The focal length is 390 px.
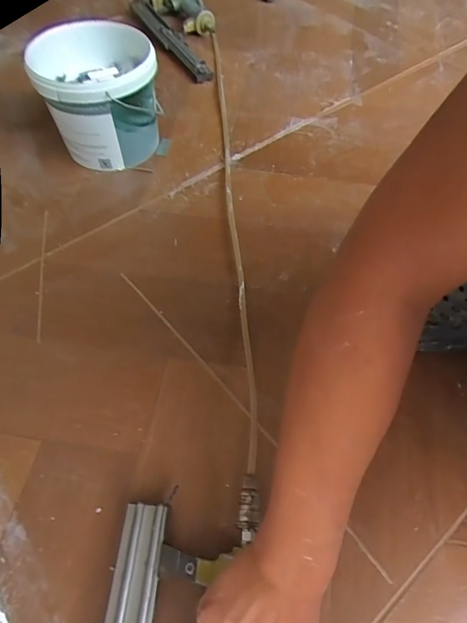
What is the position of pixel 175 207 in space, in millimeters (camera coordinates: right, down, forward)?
(-95, -170, 634)

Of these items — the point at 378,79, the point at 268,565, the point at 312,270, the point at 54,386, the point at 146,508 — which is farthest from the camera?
the point at 378,79

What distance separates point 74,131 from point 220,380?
0.458 m

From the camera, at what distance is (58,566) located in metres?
0.382

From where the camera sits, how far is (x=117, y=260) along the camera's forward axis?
1.891 ft

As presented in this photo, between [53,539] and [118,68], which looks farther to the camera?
[118,68]

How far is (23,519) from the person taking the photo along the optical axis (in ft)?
1.320

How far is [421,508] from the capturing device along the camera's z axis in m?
0.412

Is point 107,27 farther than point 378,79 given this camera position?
No

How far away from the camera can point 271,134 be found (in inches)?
29.01

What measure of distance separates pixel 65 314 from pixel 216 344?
213 millimetres

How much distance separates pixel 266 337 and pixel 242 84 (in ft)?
1.838

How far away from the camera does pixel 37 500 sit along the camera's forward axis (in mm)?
412

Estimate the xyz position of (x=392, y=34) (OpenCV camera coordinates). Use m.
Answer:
(0.386, -0.674, 0.939)

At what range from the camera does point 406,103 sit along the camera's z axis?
2.535ft

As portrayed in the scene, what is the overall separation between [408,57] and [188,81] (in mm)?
505

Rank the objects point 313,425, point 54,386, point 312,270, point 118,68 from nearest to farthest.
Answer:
point 313,425
point 54,386
point 312,270
point 118,68

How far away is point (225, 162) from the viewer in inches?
26.90

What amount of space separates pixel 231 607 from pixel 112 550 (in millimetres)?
157

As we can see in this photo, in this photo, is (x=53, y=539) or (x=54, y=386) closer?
(x=53, y=539)

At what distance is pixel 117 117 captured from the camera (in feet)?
1.942

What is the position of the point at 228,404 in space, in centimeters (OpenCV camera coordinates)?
(-0.6, 11.3, 46.9)

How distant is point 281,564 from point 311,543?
30mm
